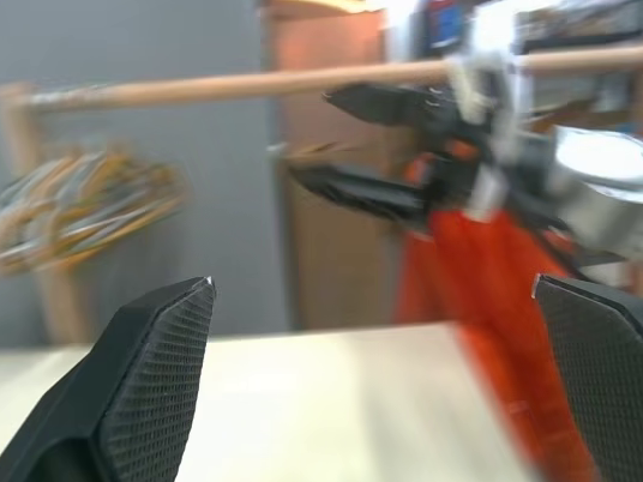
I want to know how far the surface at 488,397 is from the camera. It's about 422 mm away.
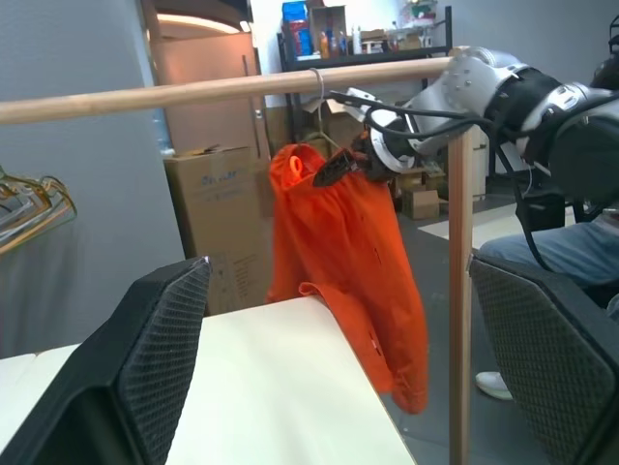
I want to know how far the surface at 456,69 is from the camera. It's about 351 mm away.
